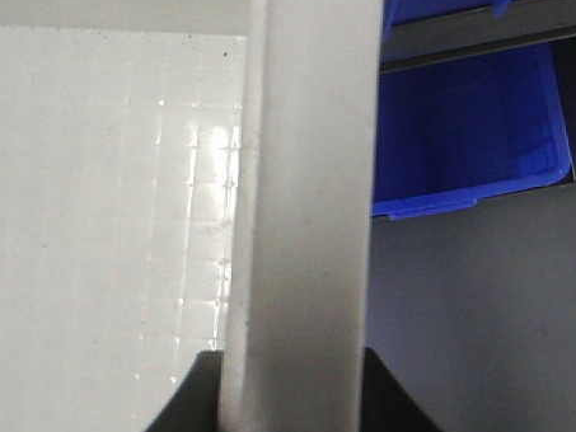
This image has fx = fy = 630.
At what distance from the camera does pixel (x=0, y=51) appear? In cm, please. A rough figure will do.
The camera is 32 cm from pixel (x=0, y=51).
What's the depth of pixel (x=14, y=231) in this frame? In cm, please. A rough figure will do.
Close to 31 cm.
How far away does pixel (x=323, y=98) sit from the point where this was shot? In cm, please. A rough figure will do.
Approximately 8 cm.
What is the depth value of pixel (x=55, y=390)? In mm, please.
Depth: 298 mm.
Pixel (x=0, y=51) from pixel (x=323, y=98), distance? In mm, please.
Somewhere around 282 mm.
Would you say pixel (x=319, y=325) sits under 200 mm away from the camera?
Yes.
